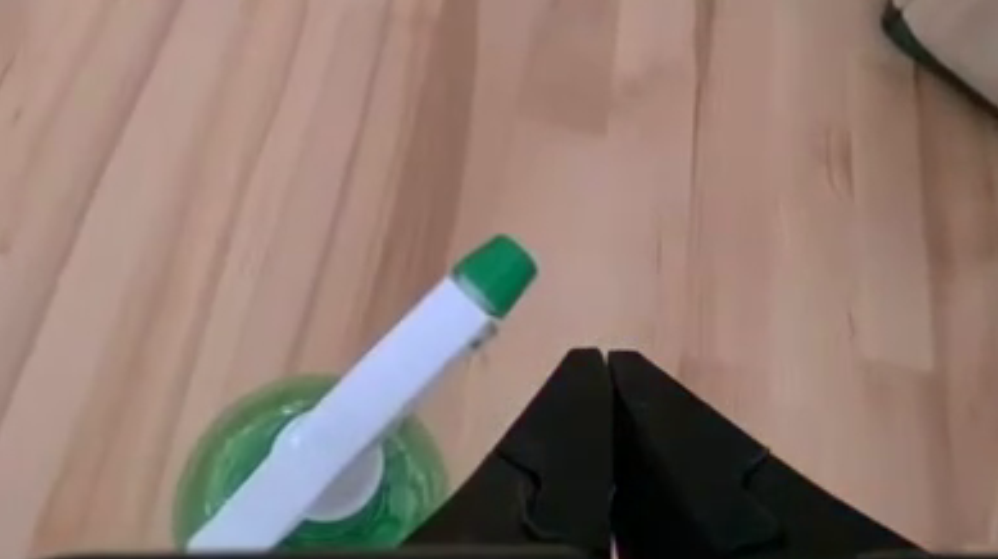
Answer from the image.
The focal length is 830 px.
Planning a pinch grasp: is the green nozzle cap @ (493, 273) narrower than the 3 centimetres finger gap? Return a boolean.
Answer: True
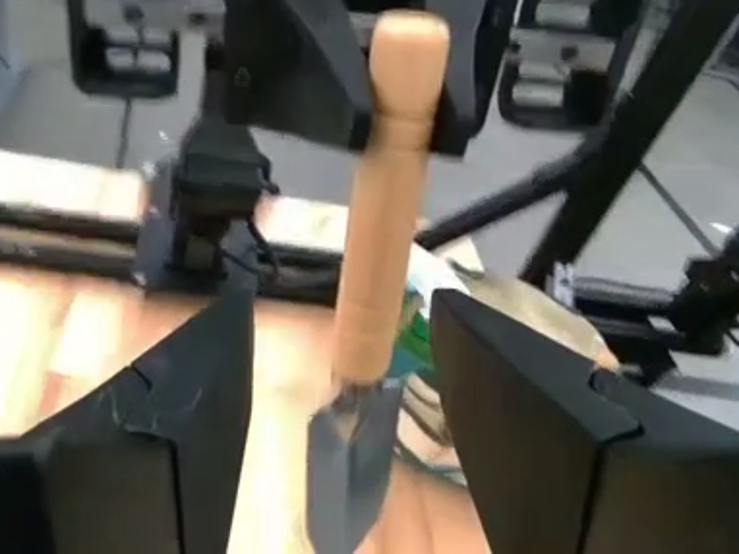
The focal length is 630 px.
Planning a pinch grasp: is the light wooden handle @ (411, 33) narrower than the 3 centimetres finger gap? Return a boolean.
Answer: True
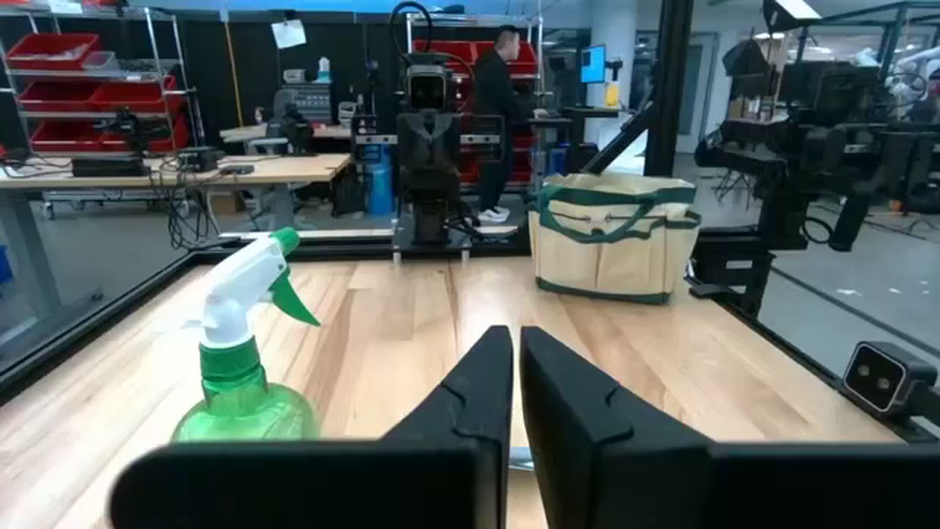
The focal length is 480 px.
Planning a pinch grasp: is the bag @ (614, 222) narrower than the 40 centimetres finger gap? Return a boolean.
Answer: True
